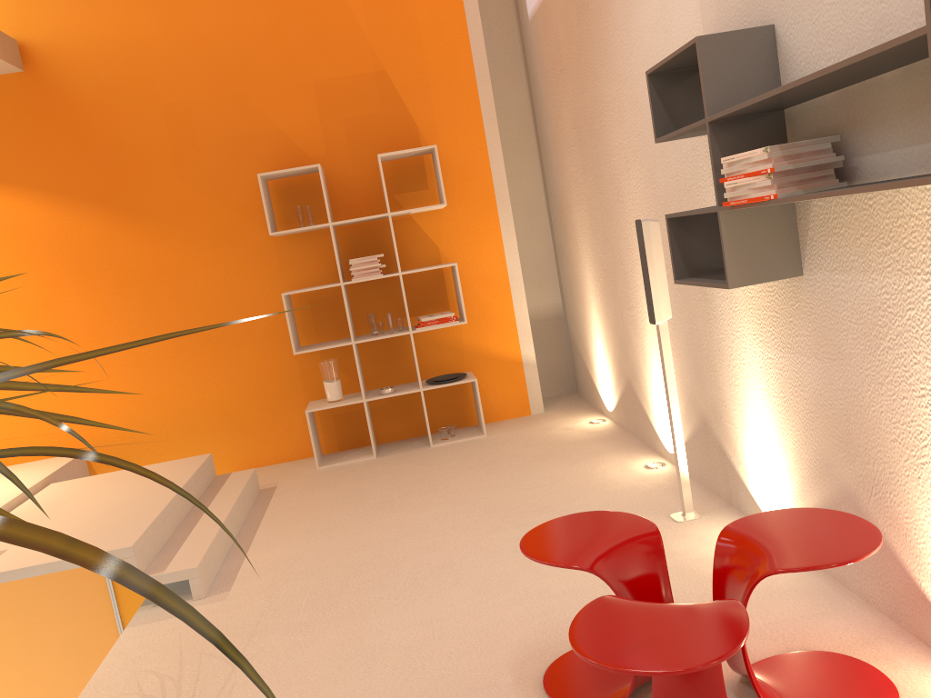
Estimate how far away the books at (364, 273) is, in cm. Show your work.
Endpoints: (351, 275), (382, 272)
Physical size ≈ 21.2 cm
Size in pixels = √((382 − 351)² + (275 − 272)²) = 31 px
Focal length ≈ 810 px
Depth = focal length × physical size ÷ size in pixels = 810 × 21.2 ÷ 31 = 553.9 cm
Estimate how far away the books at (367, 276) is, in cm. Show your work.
Endpoints: (351, 279), (382, 274)
Physical size ≈ 21.7 cm
Size in pixels = √((382 − 351)² + (279 − 274)²) = 31 px
Depth = focal length × physical size ÷ size in pixels = 810 × 21.7 ÷ 31 = 567.0 cm
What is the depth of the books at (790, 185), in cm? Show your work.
Endpoints: (725, 194), (836, 178)
Physical size ≈ 32.5 cm
Size in pixels = √((836 − 725)² + (194 − 178)²) = 112 px
Depth = focal length × physical size ÷ size in pixels = 810 × 32.5 ÷ 112 = 235.0 cm
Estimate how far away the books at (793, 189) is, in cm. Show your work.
Endpoints: (739, 198), (845, 183)
Physical size ≈ 30.8 cm
Size in pixels = √((845 − 739)² + (198 − 183)²) = 107 px
Depth = focal length × physical size ÷ size in pixels = 810 × 30.8 ÷ 107 = 233.2 cm
